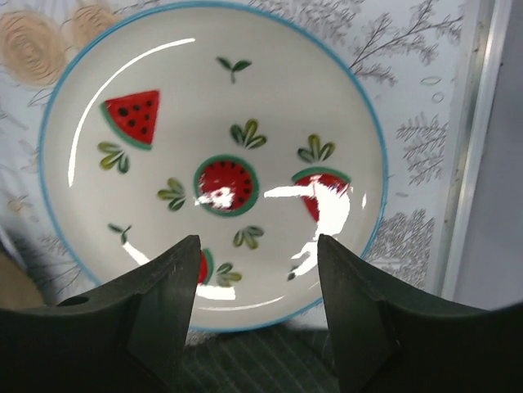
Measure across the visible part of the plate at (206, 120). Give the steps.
True span ≈ 20.6 cm
Opposite edges: (56, 87), (372, 237)
Apparent span = √((372 - 56)² + (237 - 87)²) = 350 px
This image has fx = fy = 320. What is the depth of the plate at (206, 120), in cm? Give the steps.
Distance from the camera = focal length · true span / apparent span = 320 · 20.6 / 350 = 18.8 cm
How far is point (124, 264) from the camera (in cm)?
22.2
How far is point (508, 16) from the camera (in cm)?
18.8
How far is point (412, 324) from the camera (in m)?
0.06
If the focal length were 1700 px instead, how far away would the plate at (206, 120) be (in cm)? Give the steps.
Distance from the camera = focal length · true span / apparent span = 1700 · 20.6 / 350 = 100.1 cm
